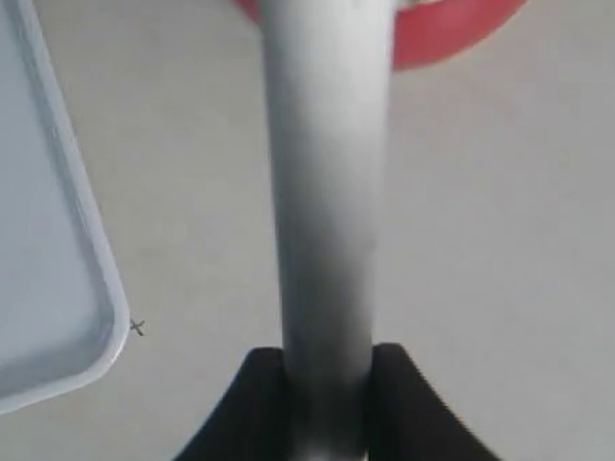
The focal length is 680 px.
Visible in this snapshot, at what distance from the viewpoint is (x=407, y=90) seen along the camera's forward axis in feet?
0.990

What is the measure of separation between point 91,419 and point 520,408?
0.185 meters

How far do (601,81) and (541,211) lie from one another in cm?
6.3

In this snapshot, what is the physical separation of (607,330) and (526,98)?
105 mm

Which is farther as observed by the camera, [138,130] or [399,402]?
[138,130]

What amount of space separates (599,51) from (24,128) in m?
0.261

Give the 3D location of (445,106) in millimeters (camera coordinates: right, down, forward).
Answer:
(61, -55, 300)

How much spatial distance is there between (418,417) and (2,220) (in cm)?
27.0

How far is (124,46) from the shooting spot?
31.5 centimetres

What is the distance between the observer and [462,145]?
297 millimetres

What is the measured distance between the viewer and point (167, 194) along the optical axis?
12.08 inches

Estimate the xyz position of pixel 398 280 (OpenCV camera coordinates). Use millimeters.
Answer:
(39, 21, 295)

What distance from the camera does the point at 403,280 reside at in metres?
0.294

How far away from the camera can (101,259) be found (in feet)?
0.990

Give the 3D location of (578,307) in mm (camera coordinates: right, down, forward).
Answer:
(114, 32, 287)

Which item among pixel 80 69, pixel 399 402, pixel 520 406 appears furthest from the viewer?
pixel 80 69

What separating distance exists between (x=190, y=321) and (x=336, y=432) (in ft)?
0.649

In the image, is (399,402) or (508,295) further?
(508,295)

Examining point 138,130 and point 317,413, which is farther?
point 138,130

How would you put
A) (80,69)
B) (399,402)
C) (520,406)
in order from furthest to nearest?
(80,69)
(520,406)
(399,402)

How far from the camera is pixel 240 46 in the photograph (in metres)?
0.310

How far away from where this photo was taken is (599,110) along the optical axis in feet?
0.964

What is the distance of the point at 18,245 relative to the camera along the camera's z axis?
1.016 ft
